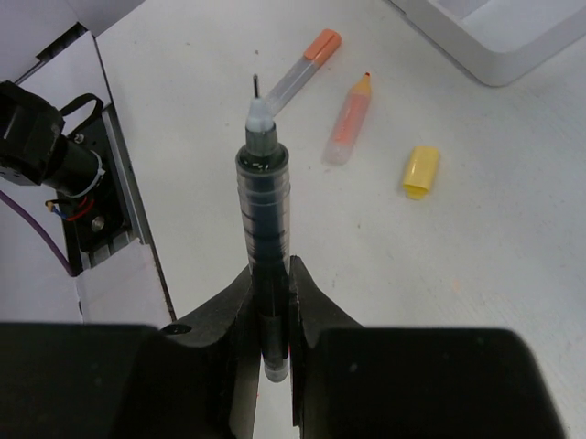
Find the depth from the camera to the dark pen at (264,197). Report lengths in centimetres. 7.0 centimetres
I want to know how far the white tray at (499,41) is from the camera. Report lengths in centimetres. 33.4 centimetres
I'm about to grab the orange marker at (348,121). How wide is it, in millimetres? 25 millimetres
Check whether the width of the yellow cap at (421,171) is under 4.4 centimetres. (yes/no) yes
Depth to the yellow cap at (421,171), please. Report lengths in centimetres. 30.6 centimetres
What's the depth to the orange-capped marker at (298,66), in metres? 0.396 metres
